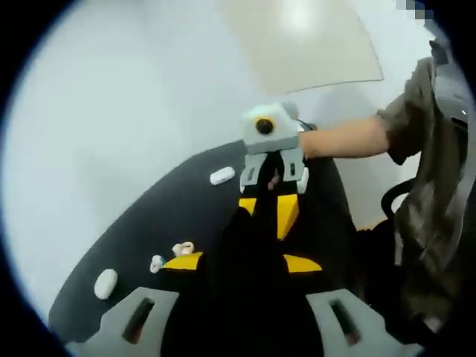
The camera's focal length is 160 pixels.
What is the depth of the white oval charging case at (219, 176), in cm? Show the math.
True size ≈ 6.0 cm
Edges: (210, 181), (234, 170)
Apparent size = √((234 − 210)² + (181 − 170)²) = 26 px
Distance from the camera = focal length × true size ÷ apparent size = 160 × 6.0 ÷ 26 = 36.9 cm
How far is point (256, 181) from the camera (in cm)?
19.6
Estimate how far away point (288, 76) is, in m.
0.523
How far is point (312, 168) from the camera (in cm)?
26.3
